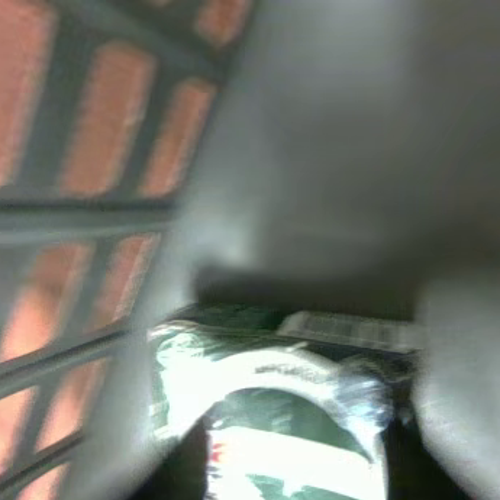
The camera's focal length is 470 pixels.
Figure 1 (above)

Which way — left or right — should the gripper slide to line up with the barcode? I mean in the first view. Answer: right
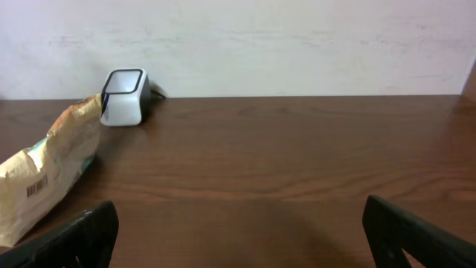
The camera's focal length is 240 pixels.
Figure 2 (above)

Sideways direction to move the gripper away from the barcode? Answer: right
